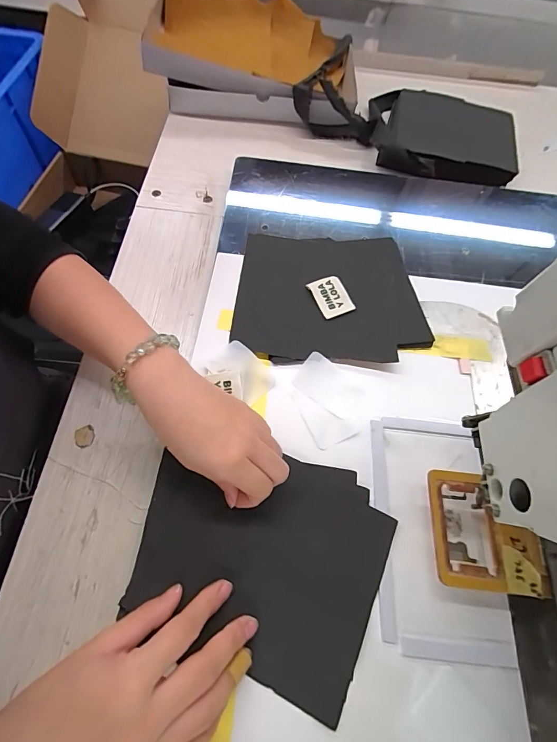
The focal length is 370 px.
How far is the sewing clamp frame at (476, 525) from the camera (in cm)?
28.2
